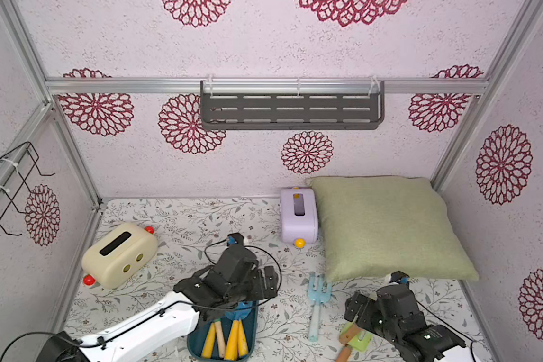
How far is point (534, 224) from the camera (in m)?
0.832
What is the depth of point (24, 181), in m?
0.835
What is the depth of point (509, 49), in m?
0.867
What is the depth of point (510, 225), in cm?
91.1
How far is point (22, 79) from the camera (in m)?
0.888
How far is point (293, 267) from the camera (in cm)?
106.3
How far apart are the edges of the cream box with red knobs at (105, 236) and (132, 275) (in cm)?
13.3
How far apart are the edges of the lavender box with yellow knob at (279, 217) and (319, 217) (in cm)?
12.0
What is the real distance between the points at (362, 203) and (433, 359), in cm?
56.7
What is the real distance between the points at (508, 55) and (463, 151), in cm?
29.0
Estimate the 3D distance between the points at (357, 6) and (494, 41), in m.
0.378
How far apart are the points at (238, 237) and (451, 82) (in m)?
0.743
